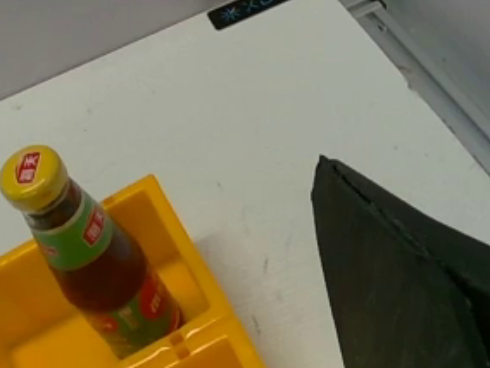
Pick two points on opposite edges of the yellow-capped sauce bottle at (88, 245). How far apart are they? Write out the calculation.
True size ≈ 4.2 cm
Endpoints: (52, 269), (118, 226)
Size in pixels = sqrt((118 - 52)^2 + (269 - 226)^2) = 79 px
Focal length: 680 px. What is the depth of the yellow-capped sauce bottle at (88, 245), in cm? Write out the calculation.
Depth = focal length * true size / size in pixels = 680 * 4.2 / 79 = 36.2 cm
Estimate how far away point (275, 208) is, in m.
0.50
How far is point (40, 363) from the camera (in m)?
0.47
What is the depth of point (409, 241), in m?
0.10
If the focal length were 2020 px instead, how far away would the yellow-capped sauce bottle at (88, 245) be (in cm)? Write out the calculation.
Depth = focal length * true size / size in pixels = 2020 * 4.2 / 79 = 107.4 cm
